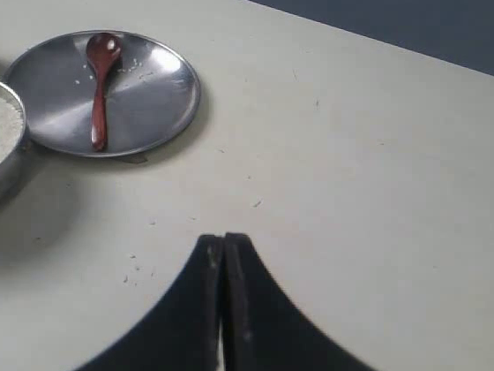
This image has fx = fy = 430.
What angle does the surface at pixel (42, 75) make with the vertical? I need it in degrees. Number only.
73
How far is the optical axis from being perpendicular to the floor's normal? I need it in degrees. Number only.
51
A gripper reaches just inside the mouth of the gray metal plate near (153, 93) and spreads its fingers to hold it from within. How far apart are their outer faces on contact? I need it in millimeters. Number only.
182
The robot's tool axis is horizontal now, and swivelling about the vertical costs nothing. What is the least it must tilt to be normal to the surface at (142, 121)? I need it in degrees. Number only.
86
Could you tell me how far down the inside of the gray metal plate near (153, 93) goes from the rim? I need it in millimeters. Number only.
14
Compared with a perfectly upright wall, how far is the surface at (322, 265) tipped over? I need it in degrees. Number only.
90
